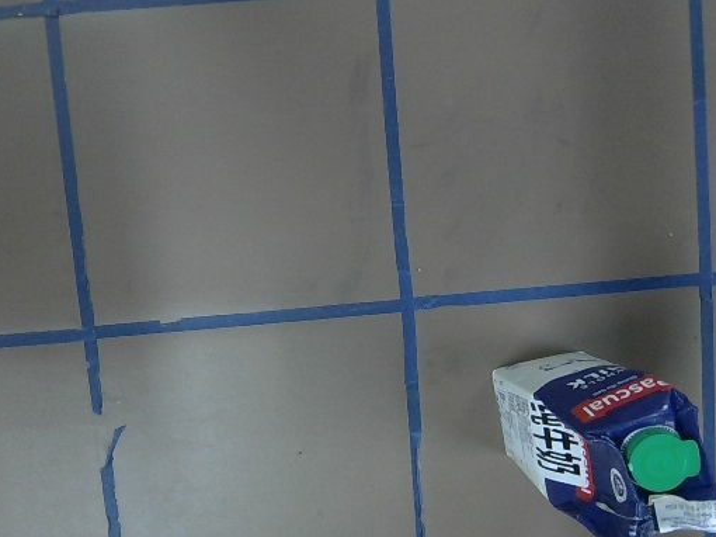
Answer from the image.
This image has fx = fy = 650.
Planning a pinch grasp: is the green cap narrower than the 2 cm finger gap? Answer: nope
